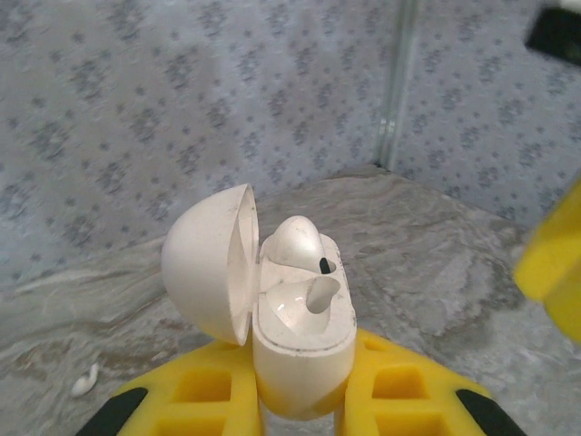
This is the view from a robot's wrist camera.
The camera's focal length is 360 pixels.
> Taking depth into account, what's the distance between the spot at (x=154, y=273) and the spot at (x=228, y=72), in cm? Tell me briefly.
It's about 31.7 cm.
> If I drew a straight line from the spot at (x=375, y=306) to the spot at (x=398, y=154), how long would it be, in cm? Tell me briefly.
52.1 cm
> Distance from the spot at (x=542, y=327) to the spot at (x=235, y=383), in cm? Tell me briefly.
Around 47.4 cm.
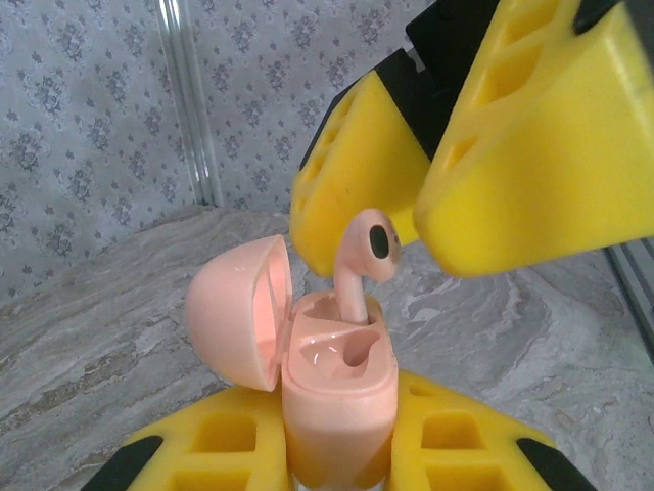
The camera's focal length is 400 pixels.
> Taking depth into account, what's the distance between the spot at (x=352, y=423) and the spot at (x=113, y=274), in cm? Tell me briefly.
It's about 57.5 cm.
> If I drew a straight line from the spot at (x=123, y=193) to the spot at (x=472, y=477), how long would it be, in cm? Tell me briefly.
73.4 cm
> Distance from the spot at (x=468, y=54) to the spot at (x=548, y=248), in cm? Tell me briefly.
Around 8.4 cm.
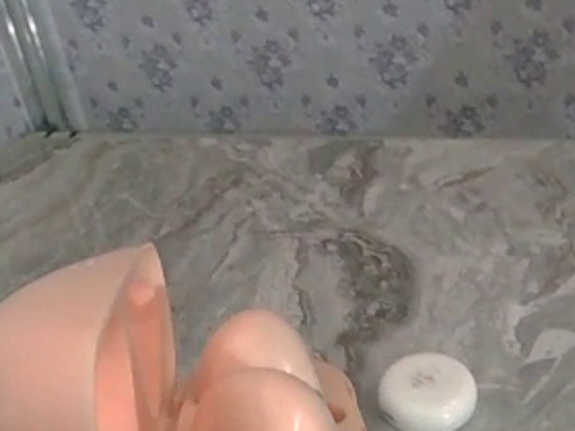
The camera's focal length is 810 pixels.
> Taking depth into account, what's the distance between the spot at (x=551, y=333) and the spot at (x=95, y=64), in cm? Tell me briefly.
It's about 54.7 cm.
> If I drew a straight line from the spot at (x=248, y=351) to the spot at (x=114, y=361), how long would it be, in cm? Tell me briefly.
1.3 cm
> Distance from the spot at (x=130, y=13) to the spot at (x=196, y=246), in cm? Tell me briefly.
Around 30.2 cm.
